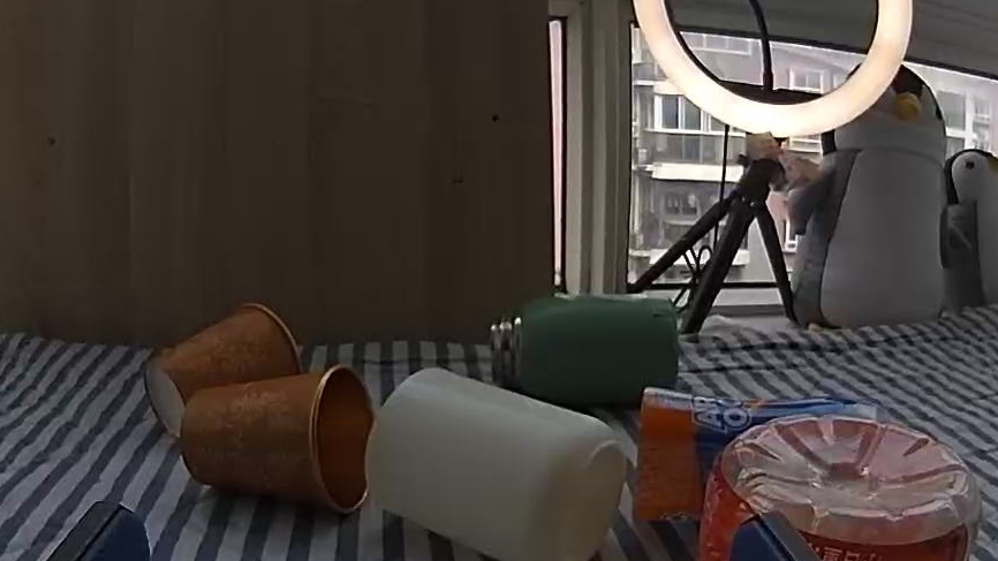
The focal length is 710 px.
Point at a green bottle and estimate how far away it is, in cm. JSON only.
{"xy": [567, 348], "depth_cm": 46.1}
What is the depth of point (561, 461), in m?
0.27
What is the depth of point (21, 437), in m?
0.40
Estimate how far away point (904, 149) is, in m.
0.60
